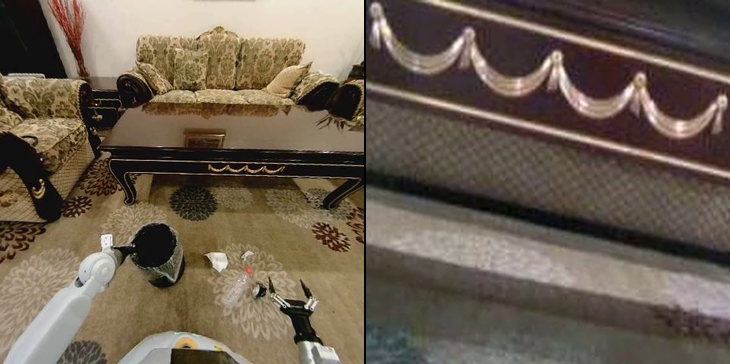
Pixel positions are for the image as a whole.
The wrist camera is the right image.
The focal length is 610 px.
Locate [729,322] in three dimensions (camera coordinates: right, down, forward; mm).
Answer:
(448, 257, 1425)

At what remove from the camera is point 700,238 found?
76.93 inches

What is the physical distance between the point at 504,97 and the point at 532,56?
51mm

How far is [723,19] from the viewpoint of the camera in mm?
758

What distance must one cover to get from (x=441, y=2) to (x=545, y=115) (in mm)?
161

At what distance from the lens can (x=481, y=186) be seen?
191.8cm

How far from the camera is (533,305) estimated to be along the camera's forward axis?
49.35 inches

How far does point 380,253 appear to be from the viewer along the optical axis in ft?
4.404

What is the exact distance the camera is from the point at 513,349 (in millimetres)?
1029

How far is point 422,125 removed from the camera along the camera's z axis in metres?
1.878

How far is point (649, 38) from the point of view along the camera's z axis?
0.762 m

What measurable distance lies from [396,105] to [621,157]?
28.7cm

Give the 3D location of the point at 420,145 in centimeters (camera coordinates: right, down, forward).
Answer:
(-38.5, -8.1, 189.2)

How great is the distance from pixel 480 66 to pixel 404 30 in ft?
0.313
